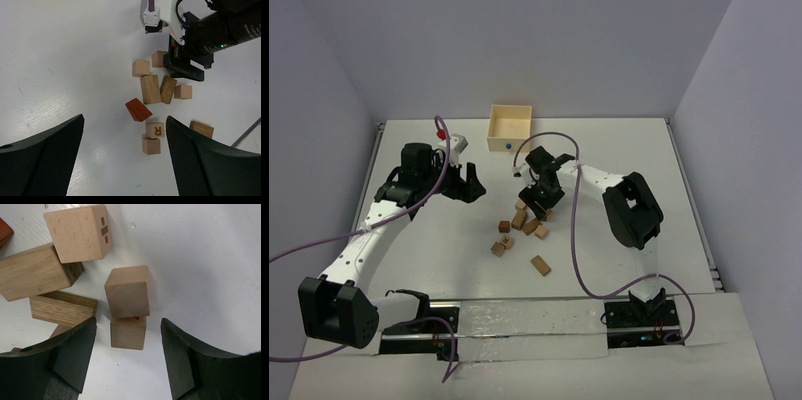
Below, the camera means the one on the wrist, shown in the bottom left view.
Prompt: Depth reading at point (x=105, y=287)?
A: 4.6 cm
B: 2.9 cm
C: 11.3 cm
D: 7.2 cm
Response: C

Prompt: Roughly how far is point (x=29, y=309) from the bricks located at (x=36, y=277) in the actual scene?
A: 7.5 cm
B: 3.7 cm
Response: A

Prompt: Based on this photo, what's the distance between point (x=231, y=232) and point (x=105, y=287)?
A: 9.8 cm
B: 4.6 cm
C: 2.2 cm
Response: A

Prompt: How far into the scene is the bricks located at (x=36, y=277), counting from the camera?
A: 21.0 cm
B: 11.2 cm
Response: B

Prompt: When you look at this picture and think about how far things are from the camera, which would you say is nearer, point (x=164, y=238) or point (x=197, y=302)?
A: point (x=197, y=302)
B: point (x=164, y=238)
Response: B

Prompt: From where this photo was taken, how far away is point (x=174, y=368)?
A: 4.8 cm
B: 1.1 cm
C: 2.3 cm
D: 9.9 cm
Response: D

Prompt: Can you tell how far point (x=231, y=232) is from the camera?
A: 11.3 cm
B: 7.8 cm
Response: A

